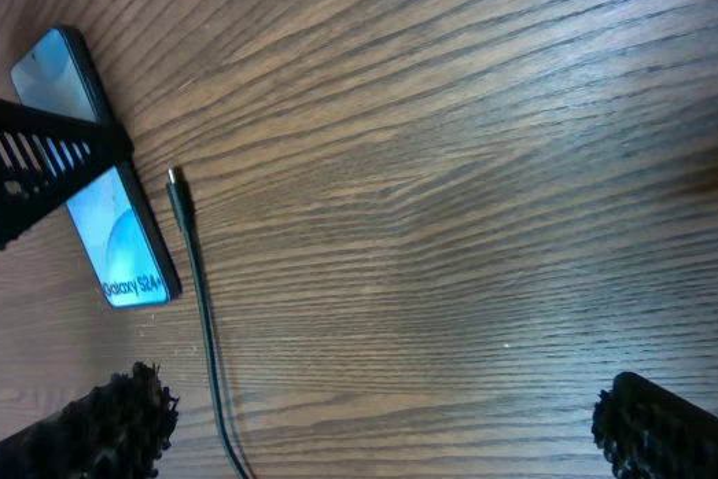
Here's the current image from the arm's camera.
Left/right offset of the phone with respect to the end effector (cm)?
18.5 cm left
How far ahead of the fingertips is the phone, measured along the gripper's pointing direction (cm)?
about 17.9 cm
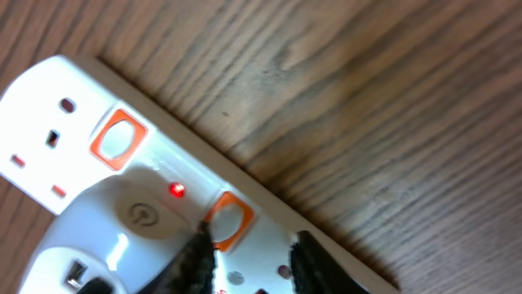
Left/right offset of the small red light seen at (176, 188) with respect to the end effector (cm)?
3.2 cm left
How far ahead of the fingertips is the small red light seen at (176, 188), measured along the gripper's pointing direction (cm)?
about 1.6 cm
